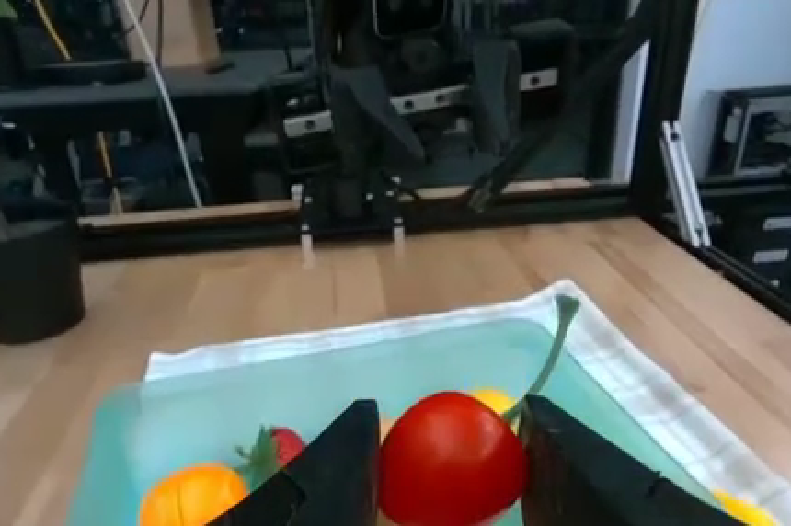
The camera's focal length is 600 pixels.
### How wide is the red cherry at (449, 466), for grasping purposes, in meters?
roughly 0.025 meters

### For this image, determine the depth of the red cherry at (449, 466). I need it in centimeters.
About 9.1 centimeters from the camera.

